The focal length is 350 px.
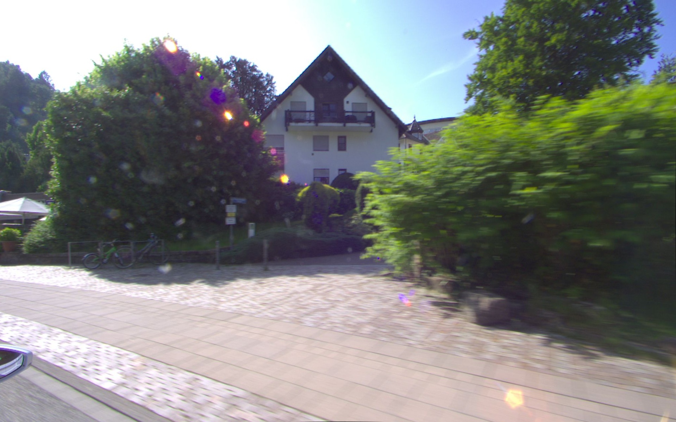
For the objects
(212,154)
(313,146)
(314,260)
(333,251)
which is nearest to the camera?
(314,260)

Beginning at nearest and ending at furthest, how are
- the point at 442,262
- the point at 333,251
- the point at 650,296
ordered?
the point at 650,296, the point at 442,262, the point at 333,251

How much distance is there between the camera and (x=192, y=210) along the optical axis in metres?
15.7

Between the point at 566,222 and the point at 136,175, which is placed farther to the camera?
the point at 136,175

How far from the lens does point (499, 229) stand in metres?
5.29

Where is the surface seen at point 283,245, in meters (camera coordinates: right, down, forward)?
(-1.93, 0.98, 12.30)

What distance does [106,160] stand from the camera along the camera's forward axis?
13872mm

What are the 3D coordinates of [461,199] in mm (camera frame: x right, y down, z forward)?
(2074, -284, 5809)

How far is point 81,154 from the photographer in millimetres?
13599

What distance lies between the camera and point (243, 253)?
11723 mm

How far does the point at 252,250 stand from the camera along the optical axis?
11790 millimetres

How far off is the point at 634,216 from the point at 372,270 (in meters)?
5.48

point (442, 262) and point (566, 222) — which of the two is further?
point (442, 262)

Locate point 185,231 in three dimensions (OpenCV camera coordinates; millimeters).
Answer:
(-6713, 616, 15142)

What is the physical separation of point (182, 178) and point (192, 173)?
485mm

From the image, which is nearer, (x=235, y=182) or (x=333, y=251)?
(x=333, y=251)

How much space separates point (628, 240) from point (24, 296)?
10276 mm

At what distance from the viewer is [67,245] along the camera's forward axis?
1366 cm

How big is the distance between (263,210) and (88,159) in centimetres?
1089

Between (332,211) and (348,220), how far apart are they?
2960 mm

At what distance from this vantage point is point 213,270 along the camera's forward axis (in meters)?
10.1

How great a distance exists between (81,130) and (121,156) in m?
1.66

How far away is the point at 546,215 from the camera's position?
5.36m
